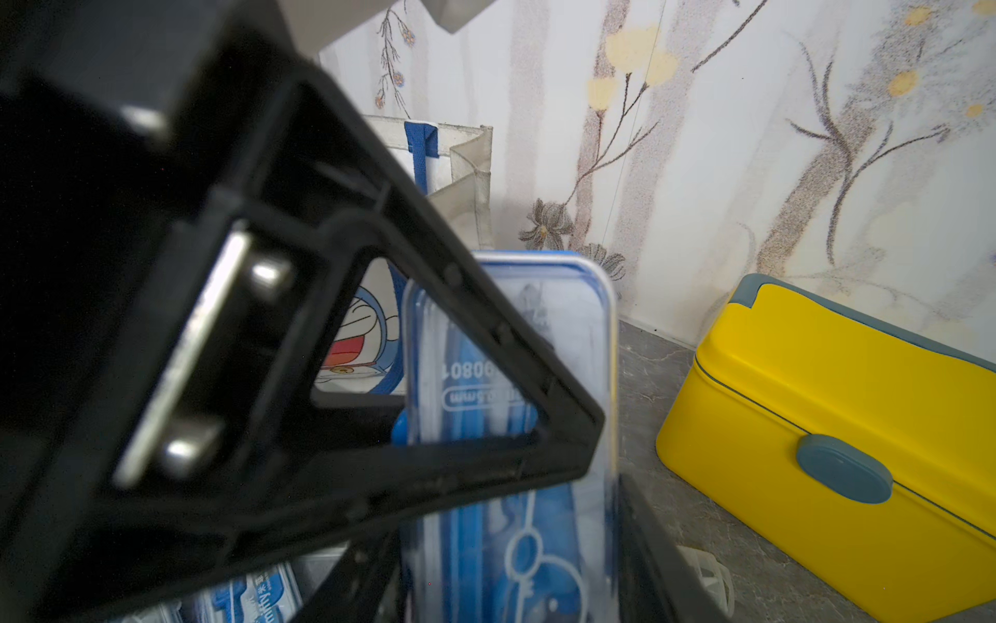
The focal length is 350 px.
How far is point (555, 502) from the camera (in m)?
0.07
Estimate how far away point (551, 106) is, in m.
0.49
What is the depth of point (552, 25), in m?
0.45
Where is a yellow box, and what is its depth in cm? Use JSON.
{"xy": [807, 370], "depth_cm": 25.8}
